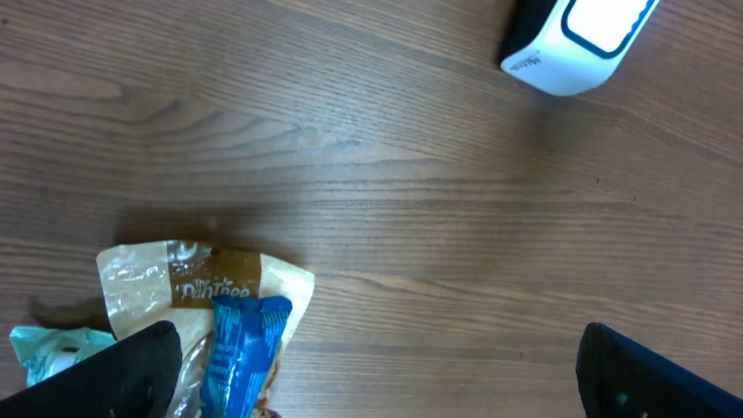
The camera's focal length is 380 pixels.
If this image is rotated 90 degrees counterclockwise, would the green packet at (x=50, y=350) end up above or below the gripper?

below

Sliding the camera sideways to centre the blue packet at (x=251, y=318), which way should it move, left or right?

left

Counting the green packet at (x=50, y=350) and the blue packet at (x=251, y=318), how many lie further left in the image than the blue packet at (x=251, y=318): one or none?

one

